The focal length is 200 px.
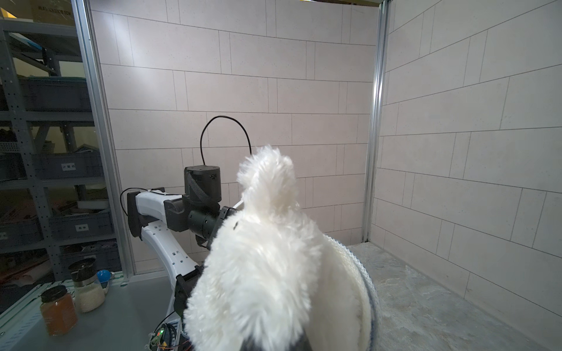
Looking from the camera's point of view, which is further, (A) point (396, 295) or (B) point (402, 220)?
(B) point (402, 220)

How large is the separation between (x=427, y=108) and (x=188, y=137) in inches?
33.03

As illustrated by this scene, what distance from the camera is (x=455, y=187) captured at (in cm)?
61.1

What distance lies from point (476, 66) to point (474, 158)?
0.238m

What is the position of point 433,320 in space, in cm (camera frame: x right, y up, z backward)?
(42.9, -32.1, -51.6)

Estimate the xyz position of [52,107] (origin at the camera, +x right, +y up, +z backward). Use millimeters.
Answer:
(-1522, 540, -1380)

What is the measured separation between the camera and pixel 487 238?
0.546m

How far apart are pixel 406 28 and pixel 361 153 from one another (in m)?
0.448

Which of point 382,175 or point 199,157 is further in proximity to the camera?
point 382,175

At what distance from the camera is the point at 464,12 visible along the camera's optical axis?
1.857ft

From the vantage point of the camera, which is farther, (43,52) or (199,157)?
(43,52)

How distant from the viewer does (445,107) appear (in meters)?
0.623

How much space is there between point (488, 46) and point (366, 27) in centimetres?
43.7

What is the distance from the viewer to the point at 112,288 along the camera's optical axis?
66.0 cm

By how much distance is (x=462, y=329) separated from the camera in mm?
493

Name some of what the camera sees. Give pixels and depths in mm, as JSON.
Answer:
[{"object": "bear", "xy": [258, 274], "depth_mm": 72}]

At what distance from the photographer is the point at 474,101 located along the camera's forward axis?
0.554m

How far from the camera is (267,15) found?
0.730m
